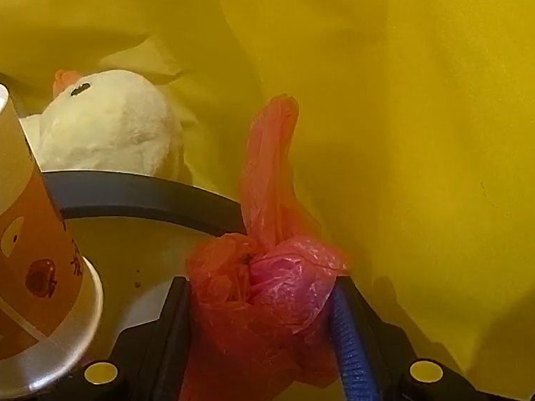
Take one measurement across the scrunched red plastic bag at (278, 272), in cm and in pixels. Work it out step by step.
Physical size ≈ 4.1 cm
Opposite edges: (186, 267), (337, 276)
Size in the image = √((337 - 186)² + (276 - 267)²) = 151 px
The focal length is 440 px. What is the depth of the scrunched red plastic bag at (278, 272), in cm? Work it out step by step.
Distance from the camera = focal length · physical size / size in the image = 440 · 4.1 / 151 = 11.9 cm
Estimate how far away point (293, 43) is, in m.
0.196
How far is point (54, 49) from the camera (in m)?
0.429
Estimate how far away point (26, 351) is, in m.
0.106
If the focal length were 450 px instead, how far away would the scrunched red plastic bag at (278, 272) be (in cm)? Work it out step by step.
Distance from the camera = focal length · physical size / size in the image = 450 · 4.1 / 151 = 12.2 cm
